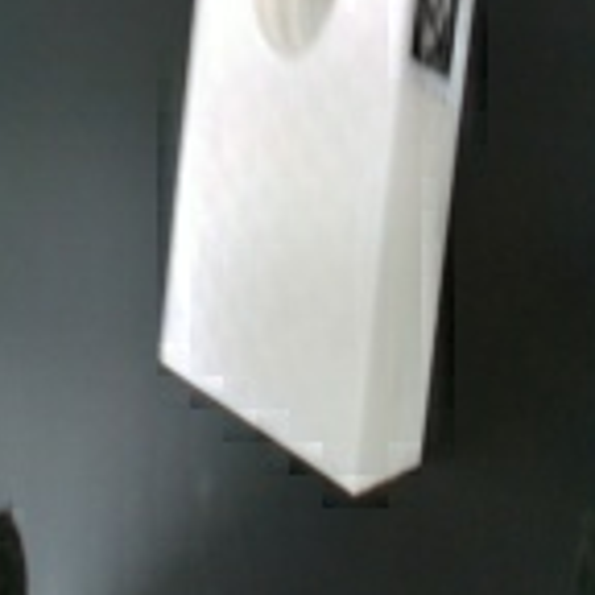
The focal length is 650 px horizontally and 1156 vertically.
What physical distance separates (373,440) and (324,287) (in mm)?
20

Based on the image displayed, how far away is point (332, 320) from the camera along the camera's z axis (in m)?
0.136

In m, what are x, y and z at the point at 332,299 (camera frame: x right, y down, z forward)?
(0.007, 0.000, 0.136)

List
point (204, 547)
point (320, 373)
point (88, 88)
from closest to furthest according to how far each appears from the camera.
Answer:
1. point (320, 373)
2. point (204, 547)
3. point (88, 88)

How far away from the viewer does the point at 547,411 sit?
14.2cm

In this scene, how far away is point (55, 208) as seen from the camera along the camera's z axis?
0.795 ft

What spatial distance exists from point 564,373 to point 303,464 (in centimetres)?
6.7

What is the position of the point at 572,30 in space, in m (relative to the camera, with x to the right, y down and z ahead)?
(0.057, -0.031, 0.139)

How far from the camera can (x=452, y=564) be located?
0.154 meters

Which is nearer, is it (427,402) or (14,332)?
(427,402)

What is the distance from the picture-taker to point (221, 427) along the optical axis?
0.635ft

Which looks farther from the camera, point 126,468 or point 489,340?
point 126,468

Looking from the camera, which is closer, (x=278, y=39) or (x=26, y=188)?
(x=278, y=39)

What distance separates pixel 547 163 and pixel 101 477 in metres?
0.155

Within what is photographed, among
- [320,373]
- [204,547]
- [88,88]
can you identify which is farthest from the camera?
[88,88]

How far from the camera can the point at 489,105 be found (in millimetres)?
149

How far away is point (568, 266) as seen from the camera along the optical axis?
0.140 meters

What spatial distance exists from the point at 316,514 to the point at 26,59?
16.3 cm

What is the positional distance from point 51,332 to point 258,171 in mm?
129

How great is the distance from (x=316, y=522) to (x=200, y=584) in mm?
44

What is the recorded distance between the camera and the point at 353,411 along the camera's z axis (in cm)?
13.3

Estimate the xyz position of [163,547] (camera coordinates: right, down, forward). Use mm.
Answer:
(-42, 44, 207)

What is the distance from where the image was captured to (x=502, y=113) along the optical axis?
0.147 metres
